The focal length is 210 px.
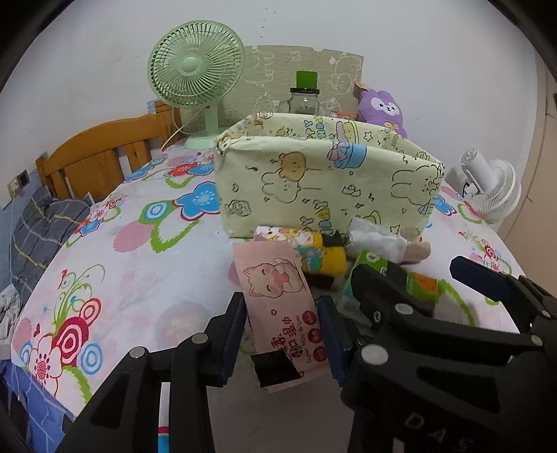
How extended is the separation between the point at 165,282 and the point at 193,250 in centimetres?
4.3

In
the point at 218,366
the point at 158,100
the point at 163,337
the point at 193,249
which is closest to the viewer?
the point at 218,366

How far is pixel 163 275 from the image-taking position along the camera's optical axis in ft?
0.55

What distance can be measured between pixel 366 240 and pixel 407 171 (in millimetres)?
65

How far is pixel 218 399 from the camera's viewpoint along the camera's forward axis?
0.318 feet

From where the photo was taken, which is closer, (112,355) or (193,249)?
(112,355)

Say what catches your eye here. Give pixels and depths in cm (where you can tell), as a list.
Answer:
- wooden headboard (104, 154)
- pale yellow fabric bin (323, 181): 15.3 cm

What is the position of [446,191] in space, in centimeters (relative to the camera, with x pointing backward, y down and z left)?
(-32.8, -10.4, -33.4)

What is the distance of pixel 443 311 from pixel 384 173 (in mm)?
127

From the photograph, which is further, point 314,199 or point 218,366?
point 314,199

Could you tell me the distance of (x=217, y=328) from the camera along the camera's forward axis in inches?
3.10

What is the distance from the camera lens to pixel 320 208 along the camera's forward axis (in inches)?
6.67

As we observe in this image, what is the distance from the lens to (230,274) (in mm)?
172

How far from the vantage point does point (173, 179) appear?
31.3 centimetres

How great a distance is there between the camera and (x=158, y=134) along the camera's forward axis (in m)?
0.53

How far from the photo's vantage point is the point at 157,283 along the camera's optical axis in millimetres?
160

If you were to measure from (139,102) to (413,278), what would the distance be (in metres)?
0.82

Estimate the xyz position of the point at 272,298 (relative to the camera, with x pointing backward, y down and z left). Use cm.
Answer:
(-11.3, 3.0, 0.5)
